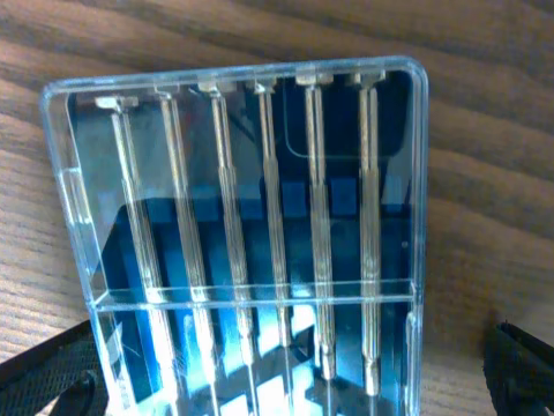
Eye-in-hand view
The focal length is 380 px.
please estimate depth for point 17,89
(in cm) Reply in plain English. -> The estimated depth of point 17,89 from the camera is 8.8 centimetres.
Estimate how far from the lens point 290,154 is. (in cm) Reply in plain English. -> The distance from the camera to point 290,154 is 8.1 centimetres.
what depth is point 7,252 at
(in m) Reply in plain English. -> From where the picture was taken, point 7,252 is about 0.100 metres away.
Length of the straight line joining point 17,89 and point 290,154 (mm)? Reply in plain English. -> Measured point to point, point 17,89 and point 290,154 are 63 millimetres apart.
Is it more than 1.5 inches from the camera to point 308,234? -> Yes.
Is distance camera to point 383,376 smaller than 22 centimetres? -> Yes.
